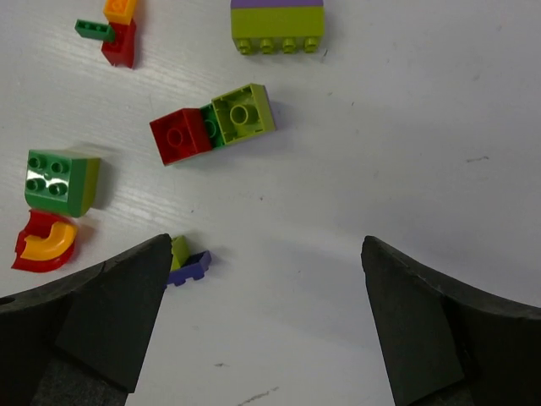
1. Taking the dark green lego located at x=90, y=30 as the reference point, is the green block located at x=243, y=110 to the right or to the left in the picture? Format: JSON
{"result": "right"}
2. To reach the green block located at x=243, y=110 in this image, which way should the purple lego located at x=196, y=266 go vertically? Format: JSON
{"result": "up"}
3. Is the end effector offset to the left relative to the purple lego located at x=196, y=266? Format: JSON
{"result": false}
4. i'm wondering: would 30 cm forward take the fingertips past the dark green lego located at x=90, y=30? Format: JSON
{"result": true}
